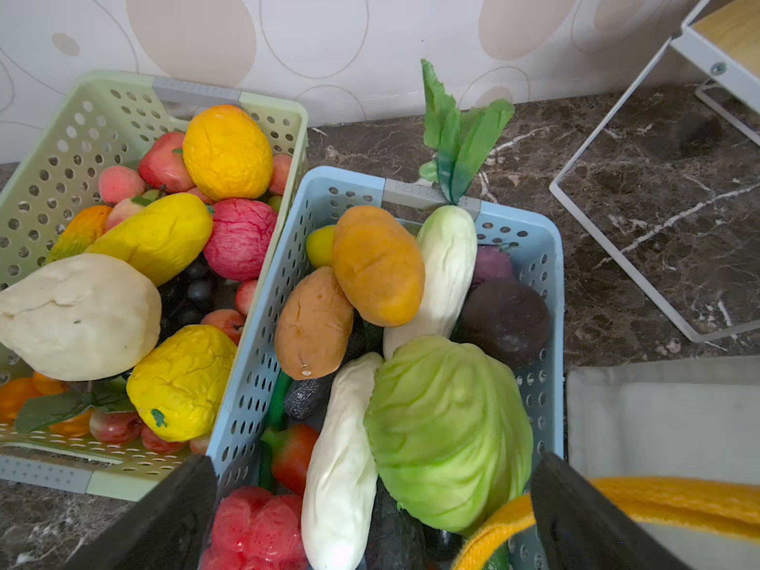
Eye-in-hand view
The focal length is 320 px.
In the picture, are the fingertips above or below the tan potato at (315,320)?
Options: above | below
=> below
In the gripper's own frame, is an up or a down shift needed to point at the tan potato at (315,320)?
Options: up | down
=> down
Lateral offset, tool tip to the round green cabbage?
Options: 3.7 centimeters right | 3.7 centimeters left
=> 3.7 centimeters right
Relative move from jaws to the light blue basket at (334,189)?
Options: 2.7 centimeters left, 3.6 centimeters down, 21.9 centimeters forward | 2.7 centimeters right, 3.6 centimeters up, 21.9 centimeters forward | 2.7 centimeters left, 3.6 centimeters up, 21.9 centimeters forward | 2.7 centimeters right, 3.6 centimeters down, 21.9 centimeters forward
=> 2.7 centimeters left, 3.6 centimeters up, 21.9 centimeters forward
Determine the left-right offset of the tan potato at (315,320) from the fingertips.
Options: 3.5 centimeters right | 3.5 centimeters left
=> 3.5 centimeters left
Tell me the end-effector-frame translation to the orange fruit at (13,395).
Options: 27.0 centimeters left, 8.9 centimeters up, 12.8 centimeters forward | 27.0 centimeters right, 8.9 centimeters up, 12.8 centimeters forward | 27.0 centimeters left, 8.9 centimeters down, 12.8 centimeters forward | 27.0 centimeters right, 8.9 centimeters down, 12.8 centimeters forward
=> 27.0 centimeters left, 8.9 centimeters down, 12.8 centimeters forward
